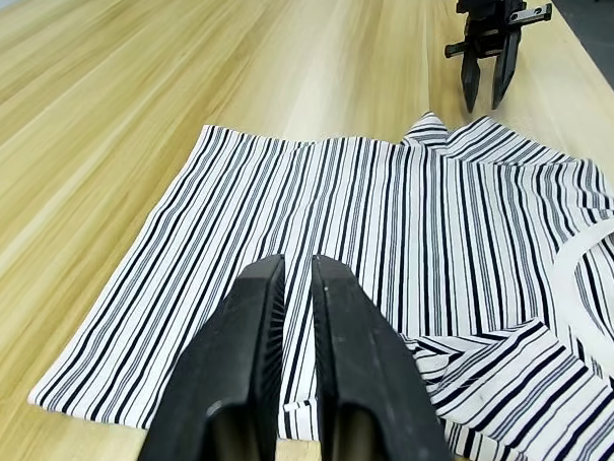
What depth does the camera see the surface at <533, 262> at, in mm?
248 millimeters.

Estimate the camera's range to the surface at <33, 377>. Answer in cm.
20.1 centimeters.

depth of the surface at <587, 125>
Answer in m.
0.367 meters.

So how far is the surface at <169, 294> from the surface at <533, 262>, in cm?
29.1 centimeters.

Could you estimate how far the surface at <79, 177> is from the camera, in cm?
32.3 centimeters.

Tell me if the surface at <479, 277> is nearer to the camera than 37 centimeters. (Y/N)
Y.

